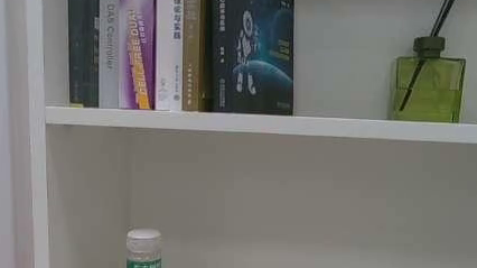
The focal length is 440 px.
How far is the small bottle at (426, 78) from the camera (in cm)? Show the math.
Actual span ≈ 8.8 cm
Opposite edges: (394, 77), (462, 81)
Span in pixels = √((462 - 394)² + (81 - 77)²) = 68 px
Distance = focal length × actual span / span in pixels = 440 × 8.8 / 68 = 56.9 cm
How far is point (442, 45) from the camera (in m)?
0.577
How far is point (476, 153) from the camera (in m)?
0.627
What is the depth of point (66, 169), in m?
0.496
